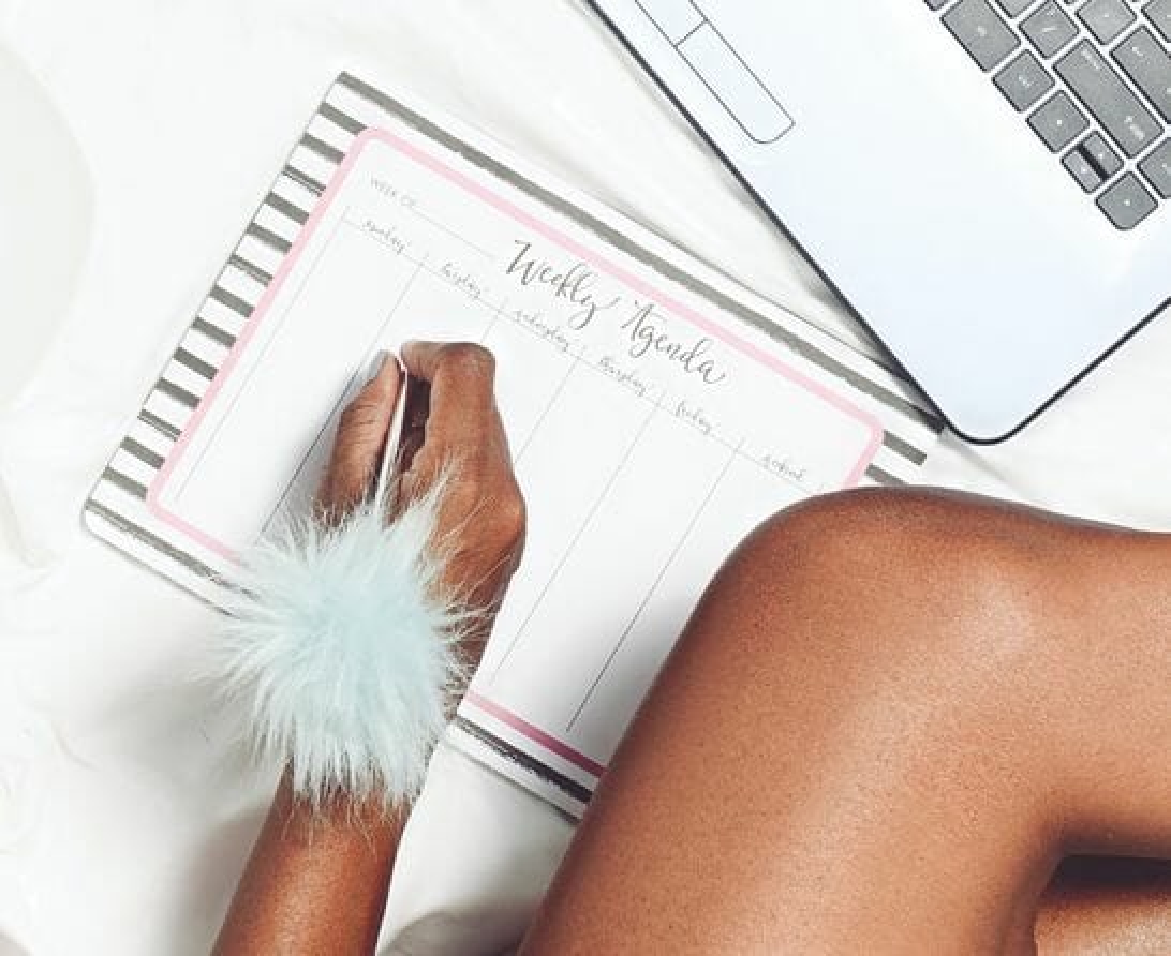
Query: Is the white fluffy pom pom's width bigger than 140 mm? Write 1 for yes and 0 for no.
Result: 0
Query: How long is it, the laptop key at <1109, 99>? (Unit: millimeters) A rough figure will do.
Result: 45 mm
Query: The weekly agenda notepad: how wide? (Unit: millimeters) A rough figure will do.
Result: 284 mm
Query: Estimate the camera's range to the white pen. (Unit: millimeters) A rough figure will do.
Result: 925 mm
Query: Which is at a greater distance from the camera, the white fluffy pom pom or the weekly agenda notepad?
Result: The weekly agenda notepad
